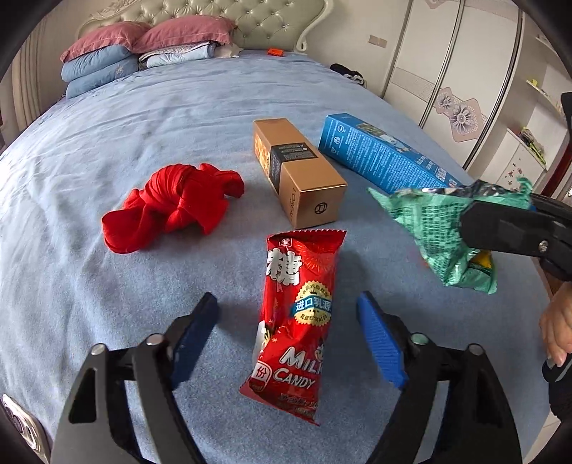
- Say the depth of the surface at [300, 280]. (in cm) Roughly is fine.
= 11
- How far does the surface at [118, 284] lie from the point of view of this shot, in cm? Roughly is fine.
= 11
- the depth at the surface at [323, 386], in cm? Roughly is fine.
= 10
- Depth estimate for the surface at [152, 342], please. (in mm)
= 64
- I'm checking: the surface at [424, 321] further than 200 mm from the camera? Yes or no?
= no
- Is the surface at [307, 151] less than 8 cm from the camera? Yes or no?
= no
